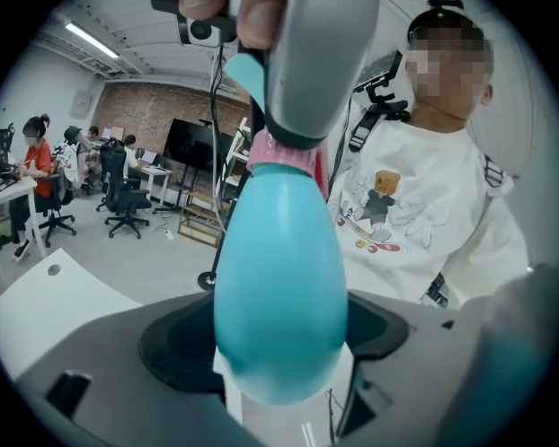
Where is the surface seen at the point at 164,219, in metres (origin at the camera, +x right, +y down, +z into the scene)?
(-2.071, -0.081, 2.001)

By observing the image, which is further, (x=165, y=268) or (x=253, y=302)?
(x=165, y=268)

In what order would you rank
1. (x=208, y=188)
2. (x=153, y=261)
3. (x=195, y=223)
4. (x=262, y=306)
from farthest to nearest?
1. (x=208, y=188)
2. (x=195, y=223)
3. (x=153, y=261)
4. (x=262, y=306)

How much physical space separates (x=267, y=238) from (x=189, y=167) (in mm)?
2935

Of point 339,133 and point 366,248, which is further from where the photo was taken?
point 339,133

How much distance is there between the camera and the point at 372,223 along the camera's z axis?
19.4cm

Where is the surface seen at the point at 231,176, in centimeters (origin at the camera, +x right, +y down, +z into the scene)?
(-84.4, -83.5, 224.8)

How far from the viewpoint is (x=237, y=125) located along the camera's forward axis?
2.218m

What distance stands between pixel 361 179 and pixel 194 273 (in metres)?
1.776

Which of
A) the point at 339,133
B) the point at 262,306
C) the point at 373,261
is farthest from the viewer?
the point at 339,133

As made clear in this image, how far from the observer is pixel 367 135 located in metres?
0.234

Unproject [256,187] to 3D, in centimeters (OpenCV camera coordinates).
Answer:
(-1.1, -1.8, 6.4)

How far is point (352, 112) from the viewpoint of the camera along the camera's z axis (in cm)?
24.0

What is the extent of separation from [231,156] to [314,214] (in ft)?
7.494

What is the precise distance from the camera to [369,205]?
210 millimetres

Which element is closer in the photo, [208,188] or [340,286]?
[340,286]

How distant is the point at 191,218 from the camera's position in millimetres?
2197

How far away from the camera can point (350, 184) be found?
9.59 inches

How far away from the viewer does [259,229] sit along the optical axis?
58mm

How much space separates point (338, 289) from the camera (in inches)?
2.37

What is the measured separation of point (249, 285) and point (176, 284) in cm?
161.2

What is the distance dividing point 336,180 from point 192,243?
7.176ft

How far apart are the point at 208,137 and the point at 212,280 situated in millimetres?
2228
